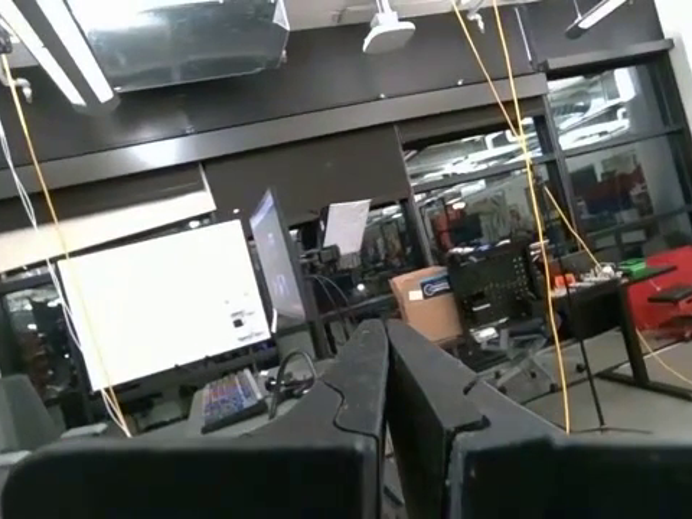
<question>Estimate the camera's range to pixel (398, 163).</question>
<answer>~12.3 feet</answer>
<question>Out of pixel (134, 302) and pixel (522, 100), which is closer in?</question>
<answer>pixel (134, 302)</answer>
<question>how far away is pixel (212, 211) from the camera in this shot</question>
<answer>~11.2 feet</answer>
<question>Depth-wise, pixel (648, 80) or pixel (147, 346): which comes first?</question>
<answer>pixel (147, 346)</answer>
